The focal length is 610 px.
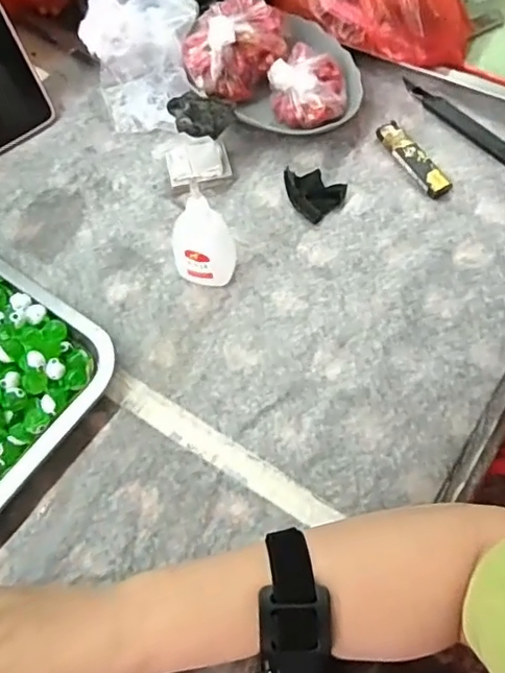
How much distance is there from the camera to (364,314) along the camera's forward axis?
44.0cm

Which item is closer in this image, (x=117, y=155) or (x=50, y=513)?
(x=50, y=513)

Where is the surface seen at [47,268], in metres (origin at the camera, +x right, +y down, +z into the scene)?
(-0.155, -0.051, 0.463)

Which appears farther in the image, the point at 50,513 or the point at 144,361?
the point at 144,361

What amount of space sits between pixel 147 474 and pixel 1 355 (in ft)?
0.403

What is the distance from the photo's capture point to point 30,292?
43.4 centimetres

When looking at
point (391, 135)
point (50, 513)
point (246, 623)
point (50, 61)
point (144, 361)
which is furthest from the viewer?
point (50, 61)

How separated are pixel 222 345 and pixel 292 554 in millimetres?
160

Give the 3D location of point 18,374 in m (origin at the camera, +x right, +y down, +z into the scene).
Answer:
(-0.154, 0.025, 0.404)

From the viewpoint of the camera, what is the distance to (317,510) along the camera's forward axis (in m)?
0.386

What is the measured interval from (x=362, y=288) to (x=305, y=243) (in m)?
0.058

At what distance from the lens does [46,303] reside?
1.417ft

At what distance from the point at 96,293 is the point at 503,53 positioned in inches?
16.77

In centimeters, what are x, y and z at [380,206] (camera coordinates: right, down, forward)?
(10.2, -10.4, 48.4)

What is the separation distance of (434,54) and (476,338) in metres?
0.257

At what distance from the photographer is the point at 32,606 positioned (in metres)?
0.319

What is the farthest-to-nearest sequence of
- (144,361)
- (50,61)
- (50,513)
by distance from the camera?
(50,61) > (144,361) > (50,513)

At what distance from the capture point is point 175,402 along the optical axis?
0.419 metres

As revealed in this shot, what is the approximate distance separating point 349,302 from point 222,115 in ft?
0.565

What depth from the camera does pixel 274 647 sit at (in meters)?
0.304

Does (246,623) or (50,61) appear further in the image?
(50,61)

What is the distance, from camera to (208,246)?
42.0 cm

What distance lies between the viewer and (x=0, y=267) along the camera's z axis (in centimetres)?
44.7
